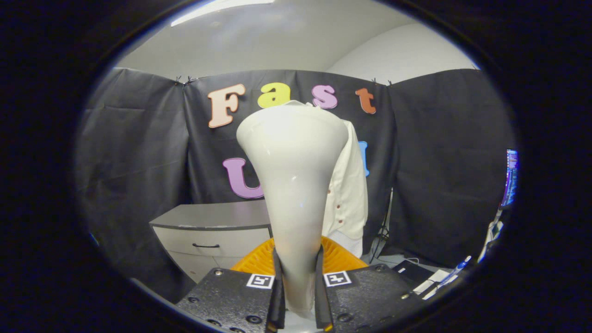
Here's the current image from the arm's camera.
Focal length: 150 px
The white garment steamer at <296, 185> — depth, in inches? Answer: 3.9 in
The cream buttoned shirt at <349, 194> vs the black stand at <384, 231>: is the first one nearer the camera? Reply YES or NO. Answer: YES
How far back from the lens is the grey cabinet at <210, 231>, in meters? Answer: 0.411 m
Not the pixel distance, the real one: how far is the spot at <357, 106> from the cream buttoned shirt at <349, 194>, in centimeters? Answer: 88.1 cm
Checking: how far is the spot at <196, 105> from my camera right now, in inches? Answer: 29.6 in
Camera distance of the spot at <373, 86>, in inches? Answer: 42.9 in
